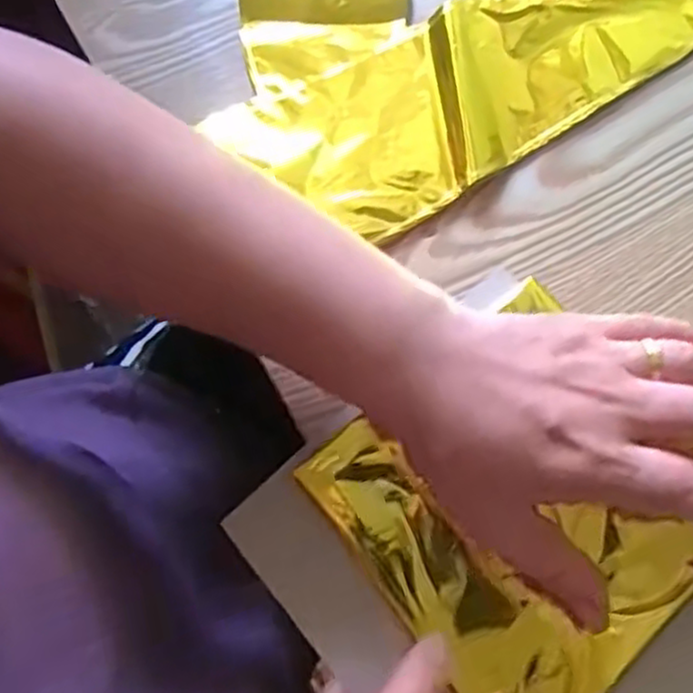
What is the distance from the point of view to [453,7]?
380mm

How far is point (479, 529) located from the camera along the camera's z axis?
275mm

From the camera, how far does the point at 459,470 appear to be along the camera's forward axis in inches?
10.65

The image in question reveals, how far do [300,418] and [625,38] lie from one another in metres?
0.26

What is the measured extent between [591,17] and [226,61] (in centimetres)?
20.6

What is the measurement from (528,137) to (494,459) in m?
0.18

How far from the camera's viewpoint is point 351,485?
32.3cm

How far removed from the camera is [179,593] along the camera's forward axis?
0.37 m

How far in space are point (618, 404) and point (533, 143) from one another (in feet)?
0.51

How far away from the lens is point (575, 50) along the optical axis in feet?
1.20

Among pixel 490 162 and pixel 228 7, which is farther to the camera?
pixel 228 7

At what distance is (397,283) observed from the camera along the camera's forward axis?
0.916ft

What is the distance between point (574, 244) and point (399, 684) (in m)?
0.20

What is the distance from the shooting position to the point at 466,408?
0.27 meters

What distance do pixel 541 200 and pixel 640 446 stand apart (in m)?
0.14

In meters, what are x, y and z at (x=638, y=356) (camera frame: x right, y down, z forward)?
(0.114, 0.003, 0.276)

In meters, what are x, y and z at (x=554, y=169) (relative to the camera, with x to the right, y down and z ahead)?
(0.106, -0.090, 0.352)

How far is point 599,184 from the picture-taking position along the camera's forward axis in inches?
13.67

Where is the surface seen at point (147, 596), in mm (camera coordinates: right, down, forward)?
(-83, 104, 356)
